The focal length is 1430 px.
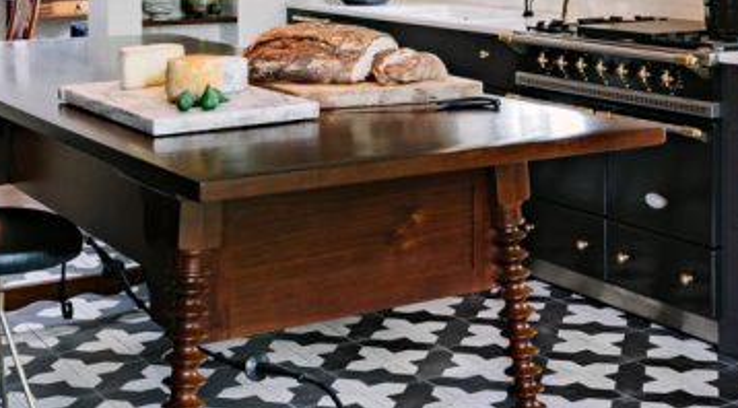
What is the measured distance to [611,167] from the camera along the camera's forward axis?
206 inches

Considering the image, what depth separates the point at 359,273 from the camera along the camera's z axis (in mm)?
3204

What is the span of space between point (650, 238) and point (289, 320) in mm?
2273

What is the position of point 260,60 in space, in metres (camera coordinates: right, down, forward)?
(-0.28, -0.37, 3.70)

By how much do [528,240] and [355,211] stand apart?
2736mm

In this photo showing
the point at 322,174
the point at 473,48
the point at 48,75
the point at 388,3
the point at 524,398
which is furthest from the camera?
the point at 388,3

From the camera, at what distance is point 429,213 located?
3282 mm

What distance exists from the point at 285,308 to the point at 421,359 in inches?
69.1

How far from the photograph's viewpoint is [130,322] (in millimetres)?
5357

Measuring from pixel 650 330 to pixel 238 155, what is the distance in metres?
2.60

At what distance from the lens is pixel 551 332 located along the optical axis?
5.11 metres

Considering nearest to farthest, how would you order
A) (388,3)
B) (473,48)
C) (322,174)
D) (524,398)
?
(322,174), (524,398), (473,48), (388,3)

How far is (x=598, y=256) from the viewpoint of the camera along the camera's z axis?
5.39 m

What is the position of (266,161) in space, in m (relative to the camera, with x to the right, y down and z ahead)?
(-0.20, -0.08, 2.81)

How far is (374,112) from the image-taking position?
134 inches

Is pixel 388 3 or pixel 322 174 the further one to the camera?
pixel 388 3

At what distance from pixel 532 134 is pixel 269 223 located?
1.98 ft

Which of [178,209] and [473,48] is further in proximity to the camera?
[473,48]

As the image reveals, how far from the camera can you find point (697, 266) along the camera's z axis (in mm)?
4868

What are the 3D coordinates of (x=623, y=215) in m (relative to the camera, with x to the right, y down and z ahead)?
(0.94, 0.04, 5.22)

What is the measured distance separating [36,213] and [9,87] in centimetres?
50

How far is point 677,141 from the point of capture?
4.87 metres

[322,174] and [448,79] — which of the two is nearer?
[322,174]
